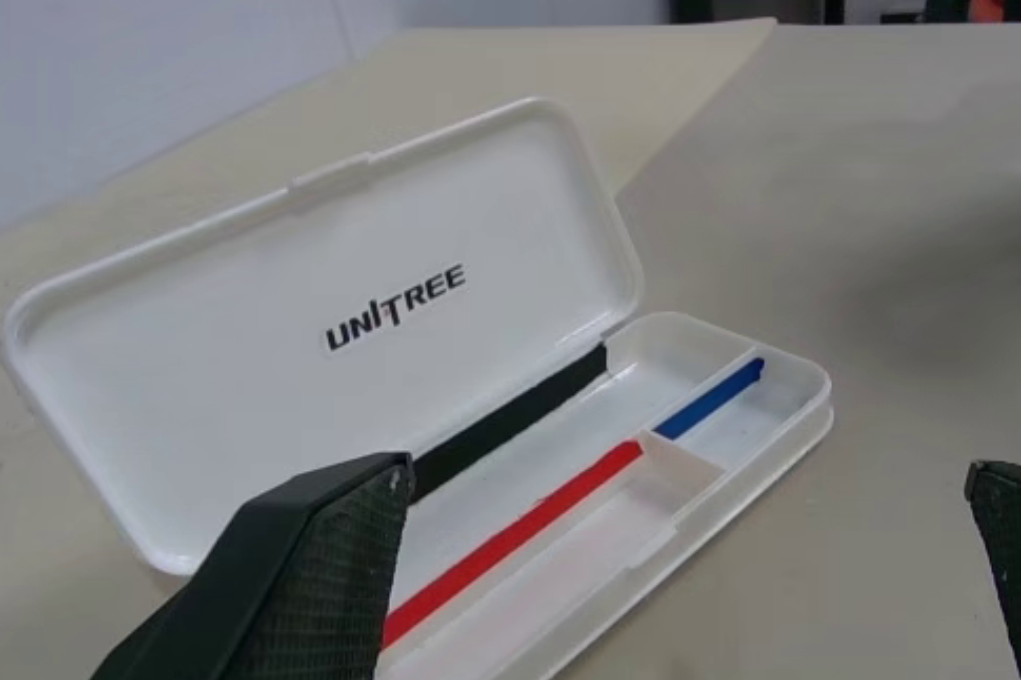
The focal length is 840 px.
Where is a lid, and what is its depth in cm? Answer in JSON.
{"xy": [350, 314], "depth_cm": 25.0}
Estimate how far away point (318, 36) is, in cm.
75.9
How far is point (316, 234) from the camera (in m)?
0.233
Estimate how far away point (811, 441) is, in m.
0.274
